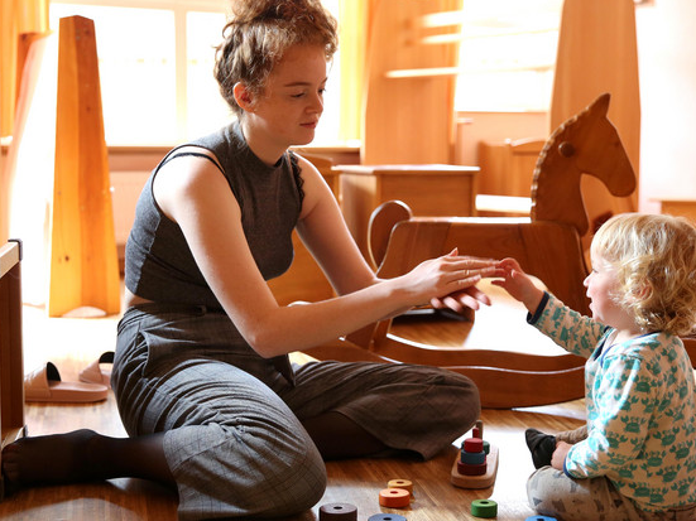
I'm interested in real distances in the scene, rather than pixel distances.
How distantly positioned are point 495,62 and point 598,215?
2263 mm

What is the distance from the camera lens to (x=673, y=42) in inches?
215

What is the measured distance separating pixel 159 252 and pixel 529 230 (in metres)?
0.94

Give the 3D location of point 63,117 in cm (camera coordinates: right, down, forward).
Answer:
(-95, -48, 335)

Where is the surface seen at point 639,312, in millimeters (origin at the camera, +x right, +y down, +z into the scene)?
(424, 75, 1437)

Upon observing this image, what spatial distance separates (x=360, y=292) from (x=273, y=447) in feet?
0.91

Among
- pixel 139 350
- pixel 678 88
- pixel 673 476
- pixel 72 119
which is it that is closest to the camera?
pixel 673 476

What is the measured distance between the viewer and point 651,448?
1445 millimetres

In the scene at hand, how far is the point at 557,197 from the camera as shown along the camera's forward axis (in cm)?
230

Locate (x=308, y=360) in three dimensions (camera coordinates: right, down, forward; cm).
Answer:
(-11, 27, 270)

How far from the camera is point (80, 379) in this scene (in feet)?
7.73

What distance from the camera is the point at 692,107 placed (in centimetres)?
544

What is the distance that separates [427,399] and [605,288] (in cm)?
50

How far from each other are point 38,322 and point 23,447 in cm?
168

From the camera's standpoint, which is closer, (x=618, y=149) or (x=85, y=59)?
(x=618, y=149)

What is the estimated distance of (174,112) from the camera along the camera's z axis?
4779mm

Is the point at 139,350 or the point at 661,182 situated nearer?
the point at 139,350

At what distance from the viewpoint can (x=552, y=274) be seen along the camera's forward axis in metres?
2.29

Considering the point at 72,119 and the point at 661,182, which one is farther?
the point at 661,182

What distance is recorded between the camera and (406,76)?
15.0 feet

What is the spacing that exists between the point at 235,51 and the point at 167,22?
321 cm

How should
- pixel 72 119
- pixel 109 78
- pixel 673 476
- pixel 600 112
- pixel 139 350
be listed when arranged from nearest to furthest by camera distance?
pixel 673 476
pixel 139 350
pixel 600 112
pixel 72 119
pixel 109 78

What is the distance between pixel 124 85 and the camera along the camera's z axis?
4.69m
